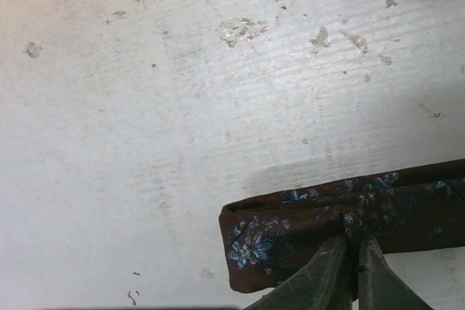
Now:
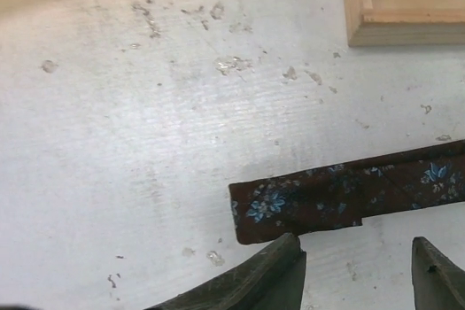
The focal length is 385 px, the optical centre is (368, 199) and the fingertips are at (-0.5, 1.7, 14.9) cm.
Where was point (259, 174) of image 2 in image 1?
[283, 184]
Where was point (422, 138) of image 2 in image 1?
out of view
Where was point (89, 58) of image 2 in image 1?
[72, 36]
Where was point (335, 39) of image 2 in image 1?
out of view
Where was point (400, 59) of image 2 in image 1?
out of view
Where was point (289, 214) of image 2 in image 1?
[280, 260]
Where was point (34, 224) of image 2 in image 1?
[51, 233]
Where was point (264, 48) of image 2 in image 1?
[283, 1]
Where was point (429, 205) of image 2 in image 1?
out of view
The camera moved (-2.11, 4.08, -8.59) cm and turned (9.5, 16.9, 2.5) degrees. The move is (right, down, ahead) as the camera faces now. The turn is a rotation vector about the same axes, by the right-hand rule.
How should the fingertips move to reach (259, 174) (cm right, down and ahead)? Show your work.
In image 1: (283, 184)
Lens distortion: small
With the camera's turn undone = (283, 184) rotated by (-9.5, -16.9, -2.5) degrees = (151, 258)
Disparity in x = 151 − 259 = -108 px
Pixels from centre = 151 − 368 = -217 px
Depth = (focal length × move right − pixels from centre × move ahead) ÷ disparity = (385 × (-2.11) − (-217) × (-8.59)) ÷ (-108) = (-812.35 − 1864.03) ÷ (-108) = -2676.38 ÷ (-108) = 24.8 cm
Right of the camera = (x − centre x) × depth ÷ focal length = (259 − 368) × 24.8 ÷ 385 = -7.0 cm
Down from the camera = (y − centre y) × depth ÷ focal length = (174 − 199) × 24.8 ÷ 385 = -1.6 cm
From the fingertips = (right, down, depth) − fingertips = (-7.0, -1.6, 24.8) − (-0.5, 1.7, 14.9) = (-6.5, -3.3, 9.9) cm
Would the fingertips close on that exact spot? no
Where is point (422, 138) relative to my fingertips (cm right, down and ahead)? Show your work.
In image 1: out of view, so can't triangulate
Depth by eye ≈ 27.0 cm
Right of the camera = (x − centre x) × depth ÷ focal length = (422 − 368) × 27.0 ÷ 385 = 3.8 cm
Down from the camera = (y − centre y) × depth ÷ focal length = (138 − 199) × 27.0 ÷ 385 = -4.3 cm
From the fingertips = (right, down, depth) − fingertips = (3.8, -4.3, 27.0) − (-0.5, 1.7, 14.9) = (4.3, -6.0, 12.1) cm
Would the fingertips close on that exact spot? no
